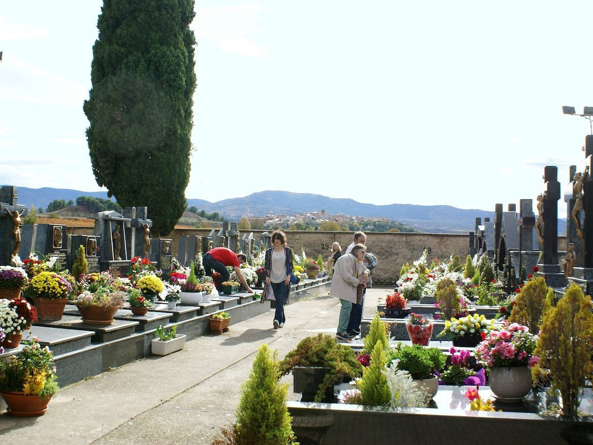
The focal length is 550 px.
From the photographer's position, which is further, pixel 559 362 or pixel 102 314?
pixel 102 314

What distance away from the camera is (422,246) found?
2677 cm

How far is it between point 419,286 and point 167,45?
14617 millimetres

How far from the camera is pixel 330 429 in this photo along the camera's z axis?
4.11m

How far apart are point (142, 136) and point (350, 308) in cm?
1551

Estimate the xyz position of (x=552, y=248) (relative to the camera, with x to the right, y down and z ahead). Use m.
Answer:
(5.73, 0.58, 12.36)

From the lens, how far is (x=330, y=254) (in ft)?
91.2

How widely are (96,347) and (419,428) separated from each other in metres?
4.30

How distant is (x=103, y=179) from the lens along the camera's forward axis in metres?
22.1

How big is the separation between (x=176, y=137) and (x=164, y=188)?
2.15m

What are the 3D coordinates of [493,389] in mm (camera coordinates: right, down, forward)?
(1740, 1476, 4876)

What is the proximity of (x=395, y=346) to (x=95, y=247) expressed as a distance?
8450 millimetres

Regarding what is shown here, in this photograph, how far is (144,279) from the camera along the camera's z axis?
8.99m

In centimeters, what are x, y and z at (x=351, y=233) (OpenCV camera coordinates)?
(275, 56, 2750)

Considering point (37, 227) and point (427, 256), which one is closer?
point (37, 227)

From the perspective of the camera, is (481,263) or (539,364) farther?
(481,263)

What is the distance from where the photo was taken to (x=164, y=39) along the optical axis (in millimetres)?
21550

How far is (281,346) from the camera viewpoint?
8.79 metres

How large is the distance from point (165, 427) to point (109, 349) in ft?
7.99

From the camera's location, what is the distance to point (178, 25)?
21.8 metres

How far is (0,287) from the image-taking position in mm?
7163

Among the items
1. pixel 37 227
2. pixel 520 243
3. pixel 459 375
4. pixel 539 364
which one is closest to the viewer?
pixel 539 364

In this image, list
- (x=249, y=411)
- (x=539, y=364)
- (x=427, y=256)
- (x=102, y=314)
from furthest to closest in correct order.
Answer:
(x=427, y=256) > (x=102, y=314) > (x=539, y=364) > (x=249, y=411)
